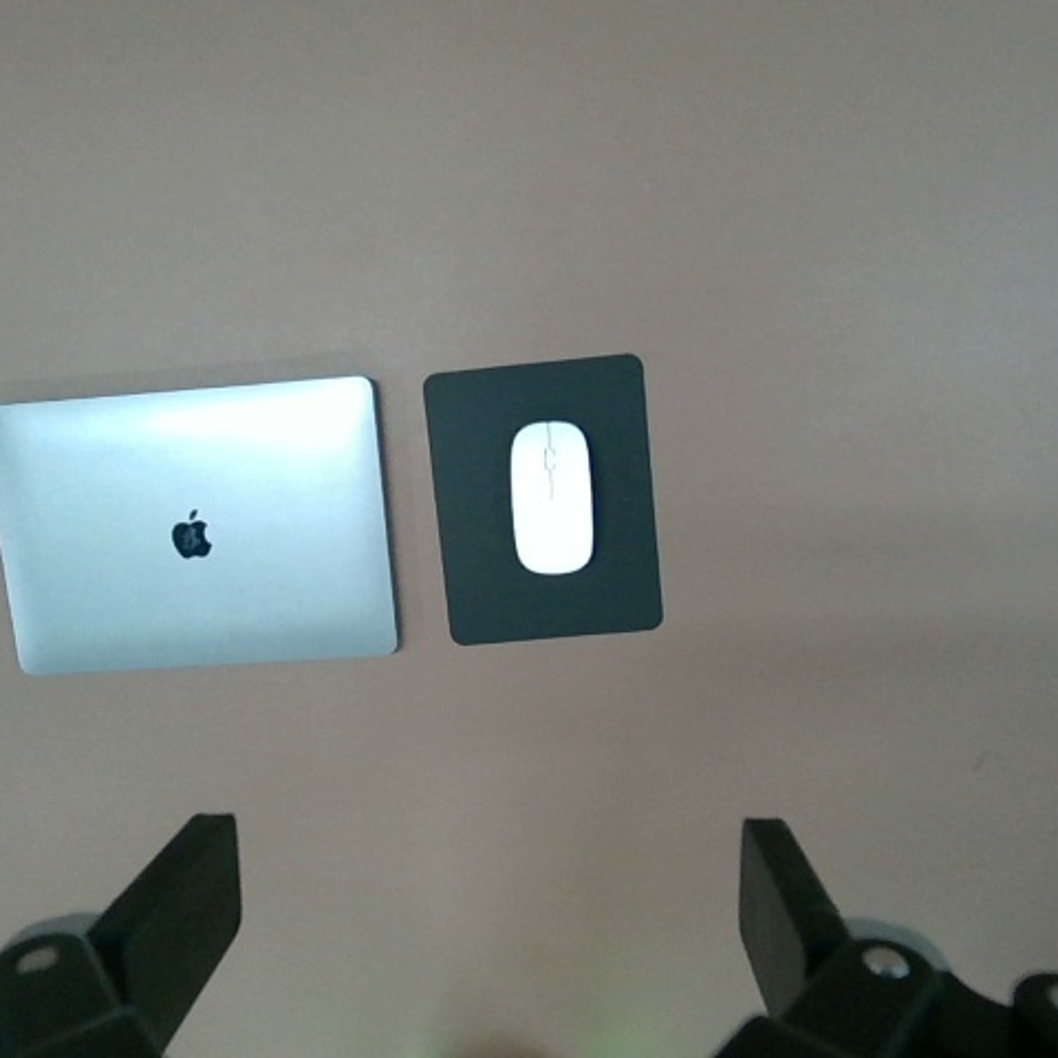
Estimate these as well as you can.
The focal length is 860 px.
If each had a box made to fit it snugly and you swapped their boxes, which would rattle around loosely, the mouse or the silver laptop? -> the mouse
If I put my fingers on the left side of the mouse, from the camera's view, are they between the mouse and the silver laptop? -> yes
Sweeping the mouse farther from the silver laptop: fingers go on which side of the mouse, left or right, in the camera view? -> left
